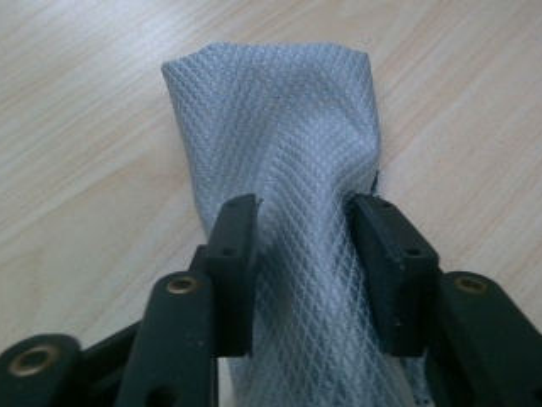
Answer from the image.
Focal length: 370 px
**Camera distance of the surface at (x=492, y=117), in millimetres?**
131 millimetres

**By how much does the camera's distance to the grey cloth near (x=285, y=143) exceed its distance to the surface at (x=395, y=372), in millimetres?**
30 millimetres

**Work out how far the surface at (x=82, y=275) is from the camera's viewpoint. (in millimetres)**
118 millimetres

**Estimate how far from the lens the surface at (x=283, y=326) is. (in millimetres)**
86 millimetres

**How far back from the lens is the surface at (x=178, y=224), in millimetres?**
123 millimetres

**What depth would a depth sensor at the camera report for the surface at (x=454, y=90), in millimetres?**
138 millimetres

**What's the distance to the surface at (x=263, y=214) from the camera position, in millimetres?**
100 millimetres

